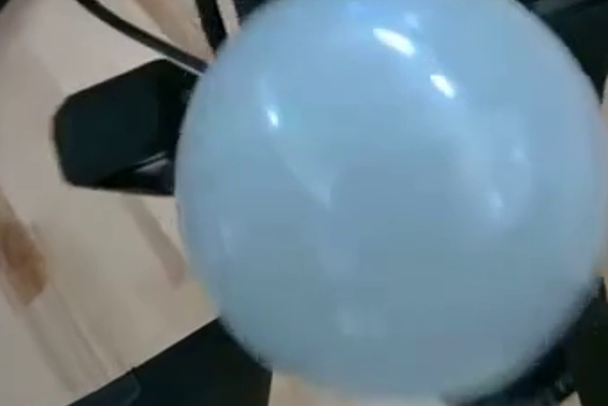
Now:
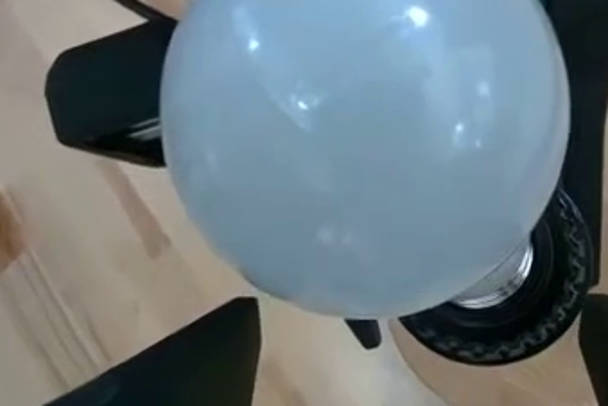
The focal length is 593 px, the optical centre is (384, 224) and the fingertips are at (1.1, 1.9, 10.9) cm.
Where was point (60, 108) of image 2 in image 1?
[67, 152]
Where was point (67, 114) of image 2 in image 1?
[73, 157]
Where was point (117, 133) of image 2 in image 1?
[123, 171]
